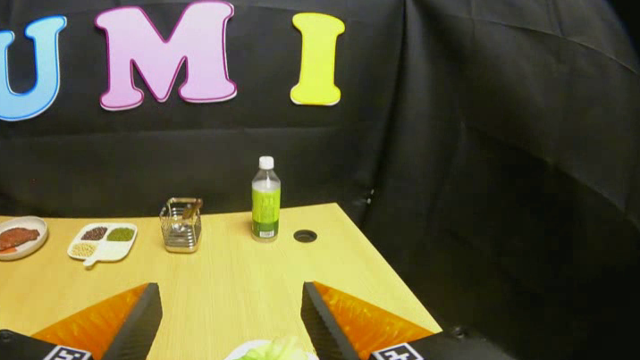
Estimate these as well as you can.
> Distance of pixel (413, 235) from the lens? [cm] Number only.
101.5
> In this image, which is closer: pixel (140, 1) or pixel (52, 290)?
pixel (52, 290)
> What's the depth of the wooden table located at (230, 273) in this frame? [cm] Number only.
54.8
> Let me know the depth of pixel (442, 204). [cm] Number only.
91.2
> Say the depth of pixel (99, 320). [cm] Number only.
7.9
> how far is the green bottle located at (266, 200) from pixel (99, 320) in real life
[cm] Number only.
54.1
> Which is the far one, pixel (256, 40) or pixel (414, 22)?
pixel (414, 22)
